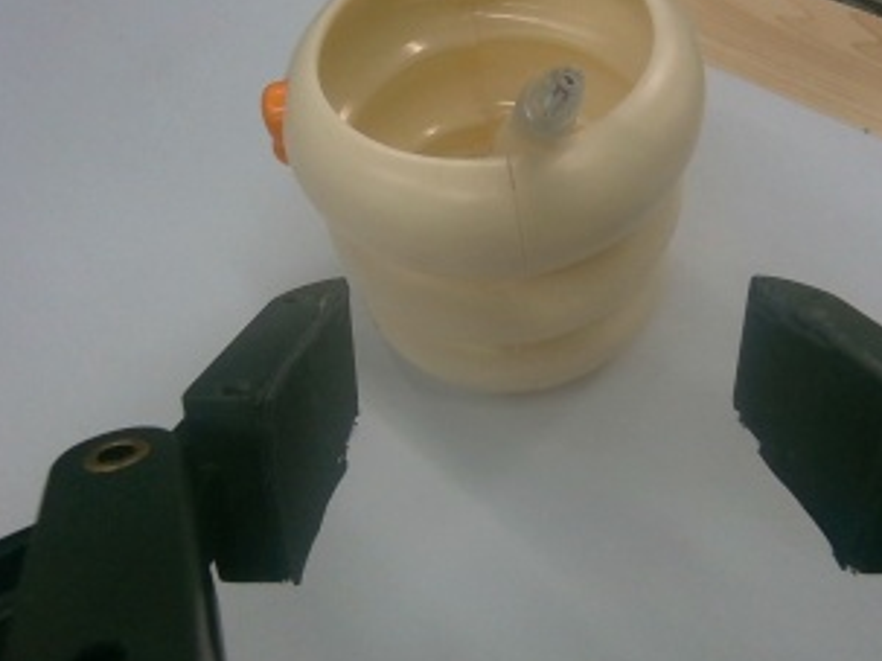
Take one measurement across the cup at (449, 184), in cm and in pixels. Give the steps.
Actual size ≈ 8.8 cm
Edge pixels: (301, 184), (682, 184)
Size in the image = 682 − 301 = 381 px
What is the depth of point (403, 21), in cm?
17.8
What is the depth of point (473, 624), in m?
0.176
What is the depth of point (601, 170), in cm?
13.2
